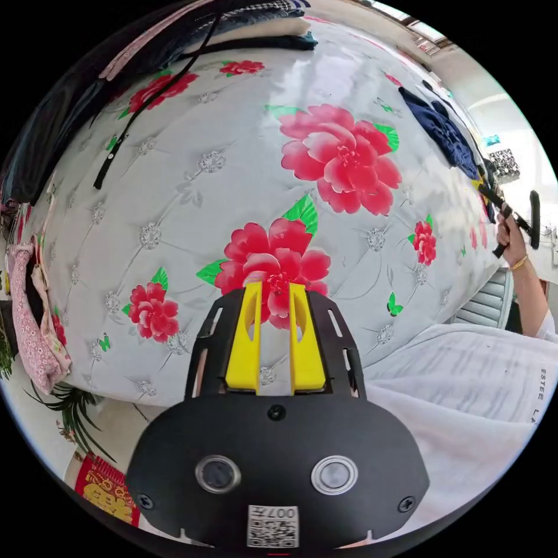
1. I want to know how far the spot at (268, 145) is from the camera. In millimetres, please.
236 mm
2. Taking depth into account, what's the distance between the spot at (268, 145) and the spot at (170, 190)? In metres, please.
0.185 m
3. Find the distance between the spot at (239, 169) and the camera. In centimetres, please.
23.5 cm
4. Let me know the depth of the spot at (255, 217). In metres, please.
0.247 m
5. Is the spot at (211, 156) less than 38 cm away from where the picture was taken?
yes
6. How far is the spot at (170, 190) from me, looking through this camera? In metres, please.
0.222 m
